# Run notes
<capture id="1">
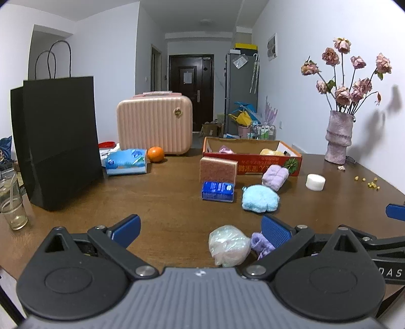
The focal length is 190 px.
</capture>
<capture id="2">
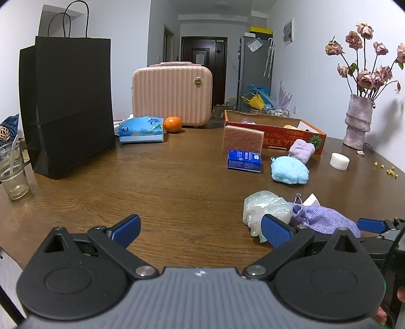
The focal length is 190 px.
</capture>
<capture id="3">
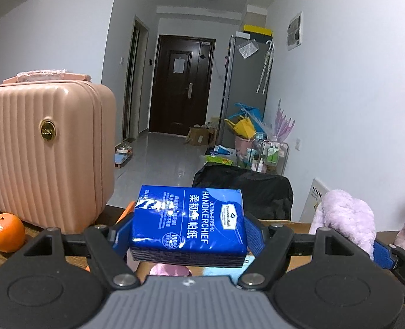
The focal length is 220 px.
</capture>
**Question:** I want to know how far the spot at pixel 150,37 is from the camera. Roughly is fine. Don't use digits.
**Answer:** three hundred fifty-three centimetres

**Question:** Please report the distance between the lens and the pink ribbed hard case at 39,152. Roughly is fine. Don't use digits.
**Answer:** twenty-three centimetres

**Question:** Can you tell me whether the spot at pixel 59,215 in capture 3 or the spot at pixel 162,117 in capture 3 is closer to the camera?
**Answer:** the spot at pixel 59,215 in capture 3

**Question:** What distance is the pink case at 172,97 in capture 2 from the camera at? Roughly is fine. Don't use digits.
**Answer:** sixty-five centimetres

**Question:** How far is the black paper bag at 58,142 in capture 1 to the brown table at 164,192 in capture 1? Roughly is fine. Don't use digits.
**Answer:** thirty-one centimetres

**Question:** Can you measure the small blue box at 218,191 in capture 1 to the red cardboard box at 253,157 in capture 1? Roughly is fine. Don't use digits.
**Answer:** nineteen centimetres

